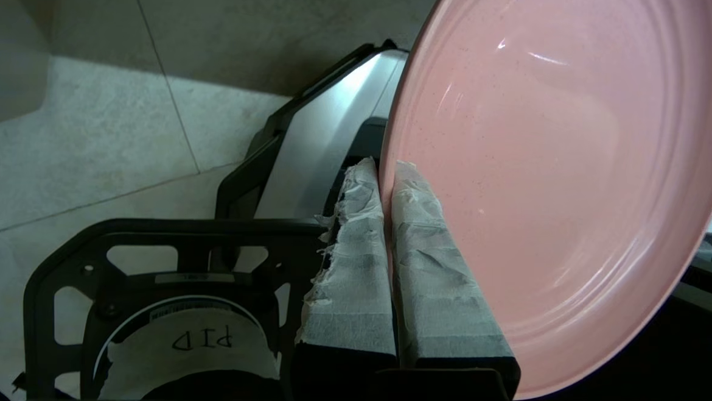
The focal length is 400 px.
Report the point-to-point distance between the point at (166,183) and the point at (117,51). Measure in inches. 8.6 inches
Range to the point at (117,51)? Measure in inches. 23.2 inches
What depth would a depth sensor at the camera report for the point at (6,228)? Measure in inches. 23.8 inches
